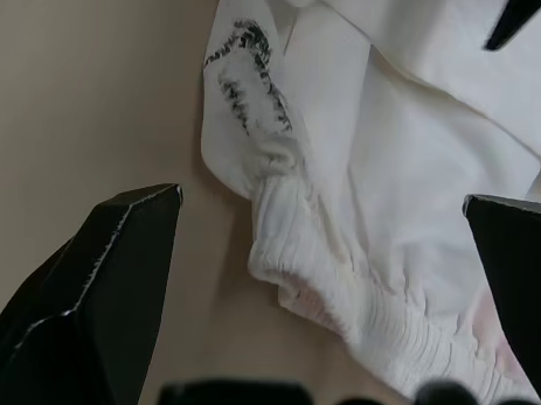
Q1. I want to know how far pixel (520,258) is from the camera. (Unit: metres)
A1. 0.08

Q2. Pixel (383,152): less than 0.1 m from camera?
A2. Nope.

Q3. Checking: how far is pixel (91,223) from pixel (383,152)? (Unit: metres)
A3. 0.09

Q4. Pixel (470,119) or pixel (91,217): which one is farther away from the camera?
A4. pixel (470,119)

